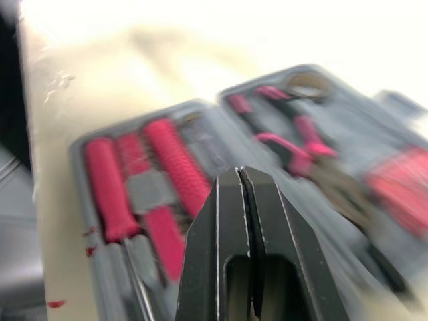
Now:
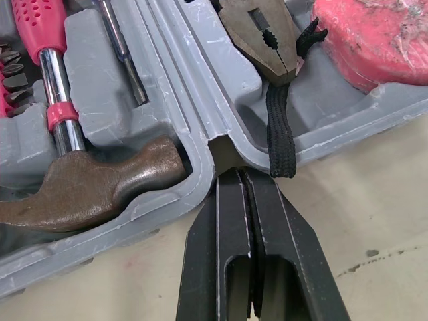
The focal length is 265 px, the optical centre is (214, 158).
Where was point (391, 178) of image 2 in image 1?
out of view
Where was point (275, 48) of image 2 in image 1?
[364, 213]
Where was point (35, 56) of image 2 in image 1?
hidden
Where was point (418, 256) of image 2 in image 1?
out of view
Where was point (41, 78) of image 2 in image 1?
hidden
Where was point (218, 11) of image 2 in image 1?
[314, 186]
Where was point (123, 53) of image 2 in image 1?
hidden
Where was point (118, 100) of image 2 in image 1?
hidden
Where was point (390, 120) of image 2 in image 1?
out of view
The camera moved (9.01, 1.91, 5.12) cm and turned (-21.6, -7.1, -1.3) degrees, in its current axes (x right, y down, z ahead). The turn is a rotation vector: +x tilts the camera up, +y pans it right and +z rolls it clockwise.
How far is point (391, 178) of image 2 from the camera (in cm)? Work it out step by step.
In image 1: out of view, so can't triangulate
Depth ≈ 9.3 cm
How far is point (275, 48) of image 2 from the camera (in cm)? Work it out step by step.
In image 1: (364, 213)
Lens distortion: small
Corrected for the turn = (364, 213) rotated by (21.6, 7.1, 1.3) degrees = (409, 116)
Disparity in x = 409 - 275 = 134 px
Pixels from centre = 409 - 214 = 195 px
Depth = (focal length * move right - pixels from centre * move ahead) / disparity = (265 * 9.01 - 195 * 5.12) / 134 = (2387.65 - 998.4) / 134 = 1389.25 / 134 = 10.4 cm
